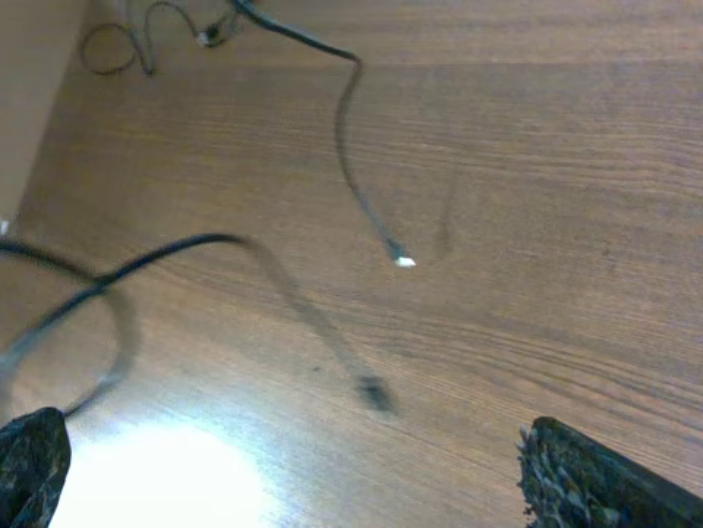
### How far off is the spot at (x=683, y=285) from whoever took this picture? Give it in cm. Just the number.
35.4

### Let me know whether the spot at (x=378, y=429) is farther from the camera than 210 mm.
Yep.

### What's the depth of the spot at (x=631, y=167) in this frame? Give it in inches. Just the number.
15.0

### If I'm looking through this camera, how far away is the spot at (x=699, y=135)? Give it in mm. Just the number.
370

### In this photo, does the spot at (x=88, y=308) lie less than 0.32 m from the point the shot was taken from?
Nope.

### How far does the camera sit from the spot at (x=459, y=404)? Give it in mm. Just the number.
392

